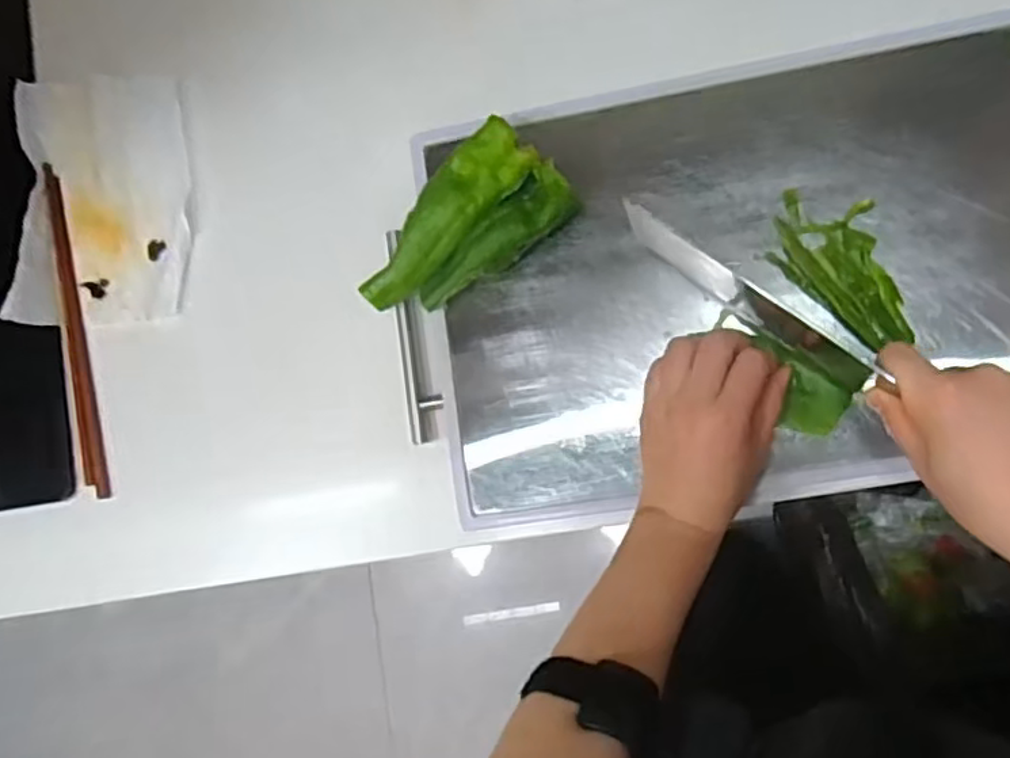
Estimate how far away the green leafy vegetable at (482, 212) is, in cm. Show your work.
Endpoints: (375, 308), (545, 157)
Actual span: about 15.0 cm
Apparent span = sqrt((545 - 375)^2 + (308 - 157)^2) = 227 px
Focal length: about 790 px
Distance = focal length * actual span / apparent span = 790 * 15.0 / 227 = 52.2 cm
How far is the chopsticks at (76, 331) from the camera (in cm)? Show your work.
Endpoints: (48, 164), (99, 499)
Actual span: about 25.6 cm
Apparent span = sqrt((99 - 48)^2 + (499 - 164)^2) = 339 px
Distance = focal length * actual span / apparent span = 790 * 25.6 / 339 = 59.7 cm
